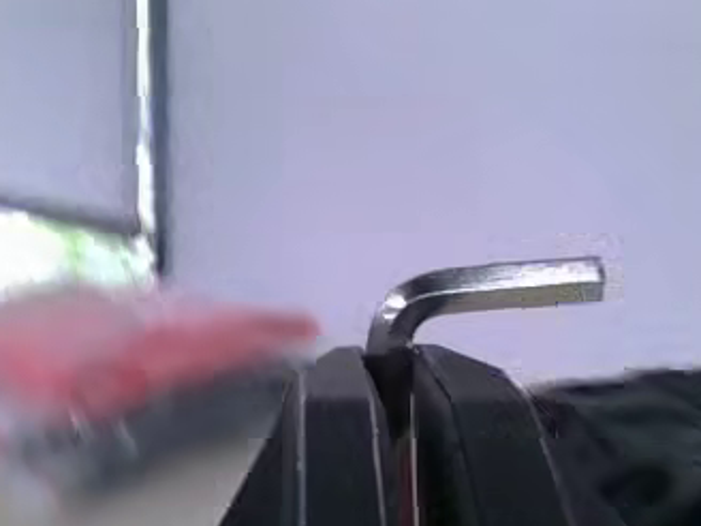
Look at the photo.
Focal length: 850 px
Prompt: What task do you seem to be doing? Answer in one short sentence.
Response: I seem to be picking up or moving an L-shaped hex key.

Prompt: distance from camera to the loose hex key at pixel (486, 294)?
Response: 98 mm

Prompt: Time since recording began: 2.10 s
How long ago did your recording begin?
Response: 2.10 s ago

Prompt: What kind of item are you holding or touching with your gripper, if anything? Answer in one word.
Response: Tool

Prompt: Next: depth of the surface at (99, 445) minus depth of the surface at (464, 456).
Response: 403 mm

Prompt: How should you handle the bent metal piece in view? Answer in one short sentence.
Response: Grip it firmly so that it doesn't twist or slip.

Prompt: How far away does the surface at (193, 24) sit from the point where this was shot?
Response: 819 mm

